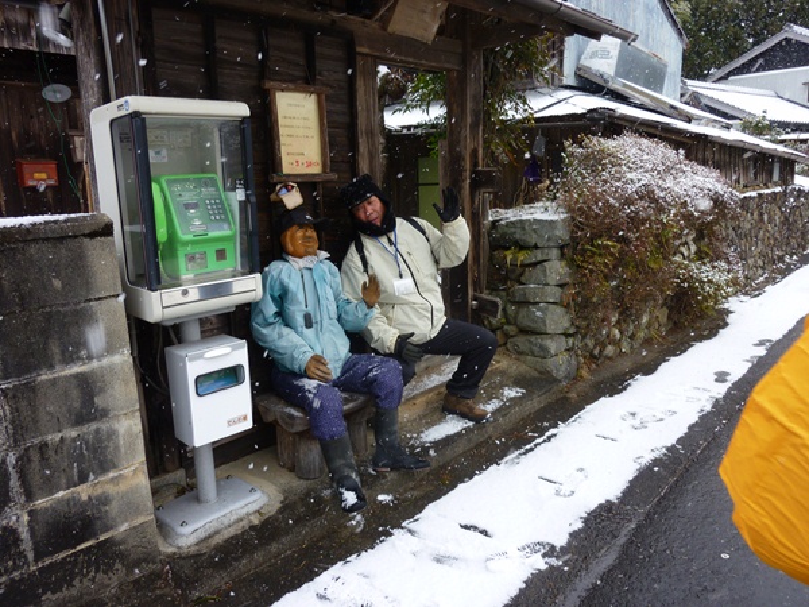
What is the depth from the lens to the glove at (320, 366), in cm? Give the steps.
Edges: (318, 354), (318, 381)
Physical size across the view ≈ 11.3 cm
Apparent size = 381 − 354 = 27 px
Focal length ≈ 580 px
Distance = focal length × physical size / apparent size = 580 × 11.3 / 27 = 242.7 cm
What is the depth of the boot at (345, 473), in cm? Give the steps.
Edges: (333, 438), (353, 512)
Physical size across the view ≈ 34.1 cm
Apparent size = √((353 − 333)² + (512 − 438)²) = 77 px
Distance = focal length × physical size / apparent size = 580 × 34.1 / 77 = 256.9 cm
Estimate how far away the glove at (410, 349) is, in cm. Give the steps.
Edges: (409, 333), (409, 363)
Physical size across the view ≈ 14.8 cm
Apparent size = 363 − 333 = 30 px
Distance = focal length × physical size / apparent size = 580 × 14.8 / 30 = 286.1 cm
